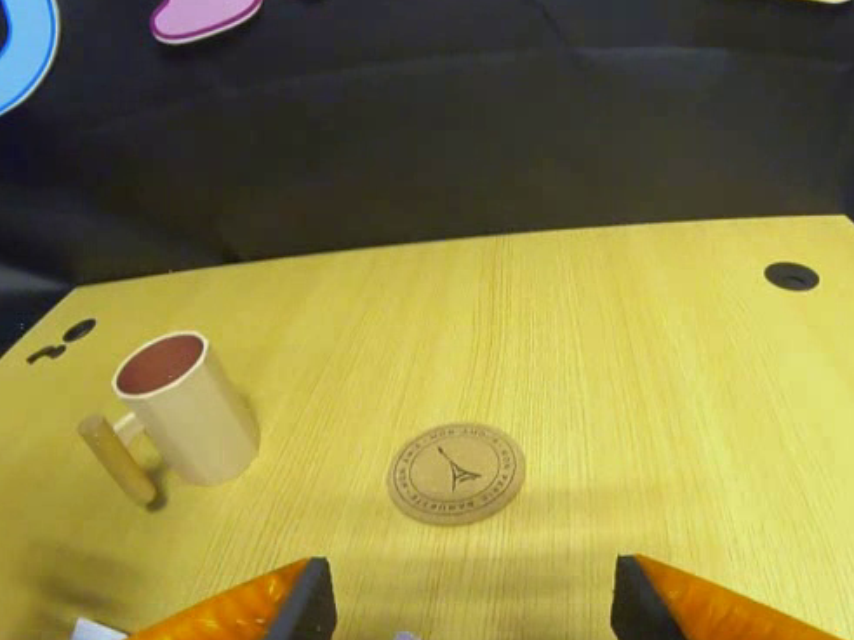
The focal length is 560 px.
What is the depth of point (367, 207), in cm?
60.3
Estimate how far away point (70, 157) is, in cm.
53.3
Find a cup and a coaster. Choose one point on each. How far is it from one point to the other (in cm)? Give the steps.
Cup: pixel (186, 404), depth ≈ 33.2 cm
Coaster: pixel (456, 470), depth ≈ 33.8 cm
Offset in the image plane ≈ 17.9 cm
Depth offset = 33.8 - 33.2 = 0.6 cm
Straight-line distance = sqrt(offset in the image plane^2 + depth offset^2) = sqrt(17.9^2 + 0.6^2) = 17.9 cm
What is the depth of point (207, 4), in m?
0.41
